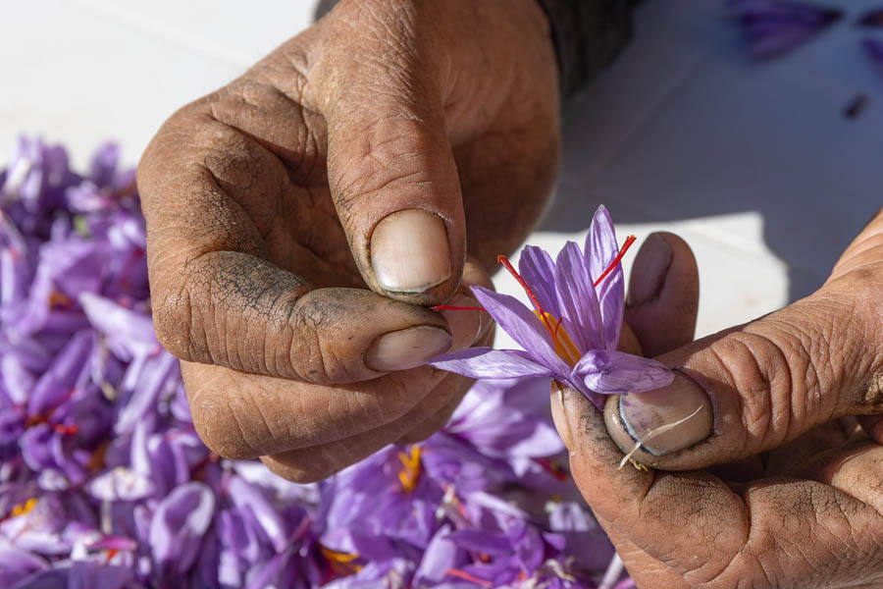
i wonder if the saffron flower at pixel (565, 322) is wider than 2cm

yes

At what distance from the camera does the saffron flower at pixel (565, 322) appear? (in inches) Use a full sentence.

Looking through the camera, the saffron flower at pixel (565, 322) is about 9.4in away.

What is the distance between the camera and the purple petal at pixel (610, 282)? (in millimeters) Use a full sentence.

The estimated depth of the purple petal at pixel (610, 282) from the camera is 238mm.

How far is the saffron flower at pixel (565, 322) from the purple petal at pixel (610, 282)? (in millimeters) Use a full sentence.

Between the saffron flower at pixel (565, 322) and the purple petal at pixel (610, 282), the distance is 11mm.

